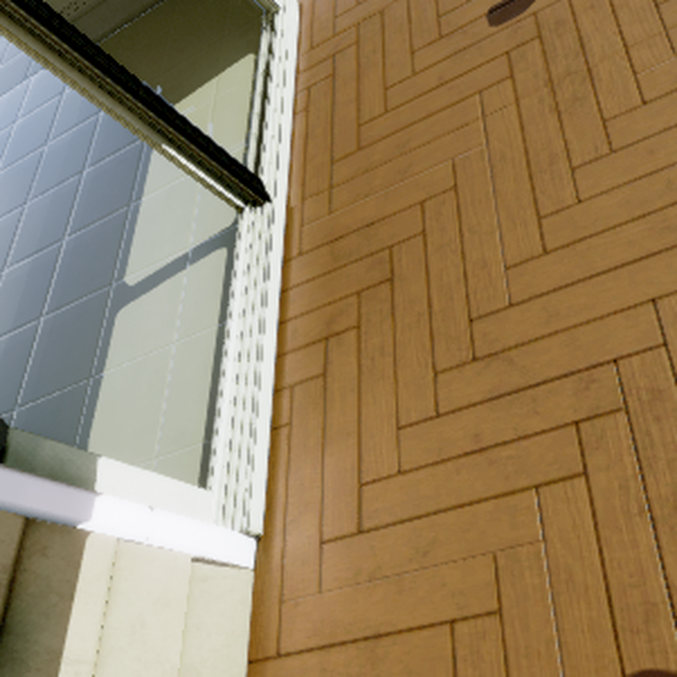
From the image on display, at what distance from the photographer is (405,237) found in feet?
8.52

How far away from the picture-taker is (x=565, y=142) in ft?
7.57

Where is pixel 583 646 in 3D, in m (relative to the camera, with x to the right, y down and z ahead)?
(0.58, 0.72, 1.66)

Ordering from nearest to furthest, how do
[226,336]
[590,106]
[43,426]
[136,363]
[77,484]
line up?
1. [77,484]
2. [590,106]
3. [226,336]
4. [136,363]
5. [43,426]

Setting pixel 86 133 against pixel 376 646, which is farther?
pixel 86 133

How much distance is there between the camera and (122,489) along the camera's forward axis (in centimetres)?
224

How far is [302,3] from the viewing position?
3.83m

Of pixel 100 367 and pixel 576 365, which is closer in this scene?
pixel 576 365

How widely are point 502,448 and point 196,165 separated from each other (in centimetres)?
170

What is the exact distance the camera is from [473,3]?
9.65 ft

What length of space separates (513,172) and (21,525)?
174cm

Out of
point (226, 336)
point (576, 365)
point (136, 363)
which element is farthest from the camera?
point (136, 363)

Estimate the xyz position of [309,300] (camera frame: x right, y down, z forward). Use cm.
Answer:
(-9, -16, 278)

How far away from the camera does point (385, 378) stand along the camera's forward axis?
7.81 ft

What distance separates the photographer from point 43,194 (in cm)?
465

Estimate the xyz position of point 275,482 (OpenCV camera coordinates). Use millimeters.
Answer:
(-179, 461, 2497)

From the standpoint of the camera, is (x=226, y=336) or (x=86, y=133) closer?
(x=226, y=336)

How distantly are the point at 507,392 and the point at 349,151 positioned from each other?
141 centimetres

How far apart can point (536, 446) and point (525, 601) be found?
39cm

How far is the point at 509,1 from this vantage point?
2.80 metres

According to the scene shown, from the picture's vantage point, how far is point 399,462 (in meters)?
2.21

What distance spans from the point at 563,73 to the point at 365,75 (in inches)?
40.8

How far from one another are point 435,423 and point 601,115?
1.16 meters
